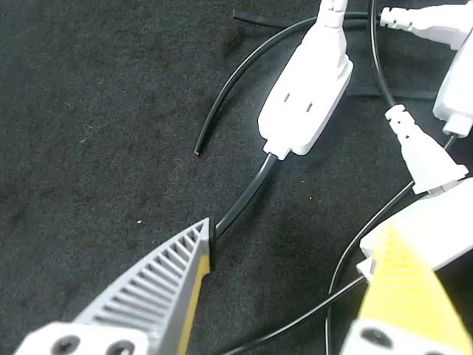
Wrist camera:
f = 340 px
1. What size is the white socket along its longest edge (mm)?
62
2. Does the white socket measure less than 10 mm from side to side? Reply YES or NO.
NO
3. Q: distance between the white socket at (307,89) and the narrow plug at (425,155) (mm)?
58
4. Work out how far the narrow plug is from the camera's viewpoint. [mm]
142
